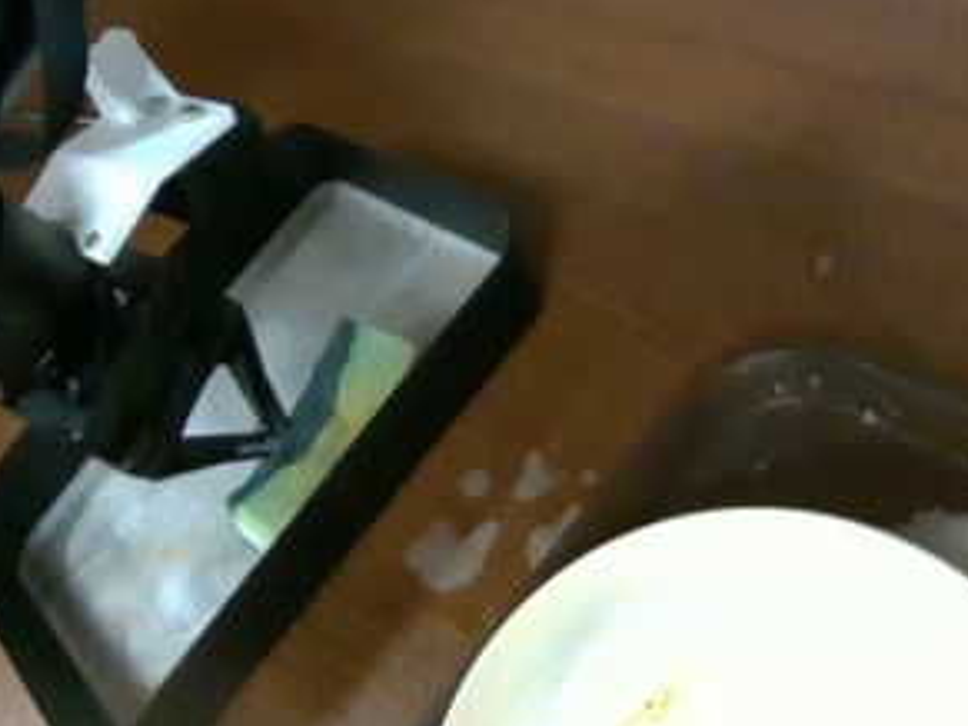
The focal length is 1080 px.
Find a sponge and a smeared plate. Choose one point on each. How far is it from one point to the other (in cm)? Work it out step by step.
Sponge: at (370, 358), depth ≈ 47.7 cm
Smeared plate: at (760, 664), depth ≈ 32.2 cm
Offset across the image ≈ 15.6 cm
Depth offset = 47.7 − 32.2 = 15.5 cm
Total distance = √(offset across the image² + depth offset²) = √(15.6² + 15.5²) = 22.0 cm
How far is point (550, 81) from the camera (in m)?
0.51
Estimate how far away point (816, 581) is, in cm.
31.6
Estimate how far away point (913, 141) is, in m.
0.39
